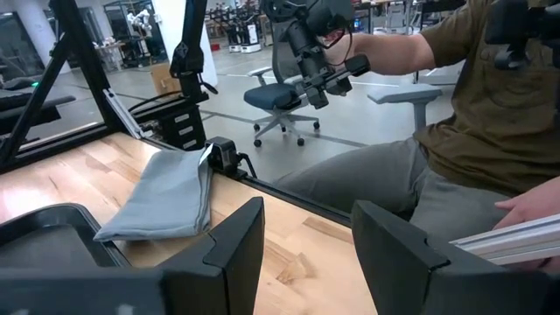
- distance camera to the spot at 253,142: 97 inches
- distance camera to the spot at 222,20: 179 inches
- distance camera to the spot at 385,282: 3 inches
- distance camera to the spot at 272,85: 98 inches
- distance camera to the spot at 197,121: 34 inches
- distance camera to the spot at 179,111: 32 inches
